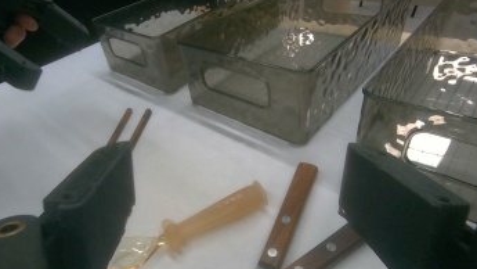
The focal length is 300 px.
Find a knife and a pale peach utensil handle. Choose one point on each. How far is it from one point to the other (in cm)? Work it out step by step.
Knife: pixel (331, 251), depth ≈ 18.7 cm
Pale peach utensil handle: pixel (245, 201), depth ≈ 22.6 cm
Difference in the image plane ≈ 5.4 cm
Depth difference = 22.6 − 18.7 = 3.9 cm
Distance = √(difference in the image plane² + depth difference²) = √(5.4² + 3.9²) = 6.7 cm
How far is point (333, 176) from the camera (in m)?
0.245
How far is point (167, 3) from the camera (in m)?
0.506
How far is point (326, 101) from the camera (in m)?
0.278
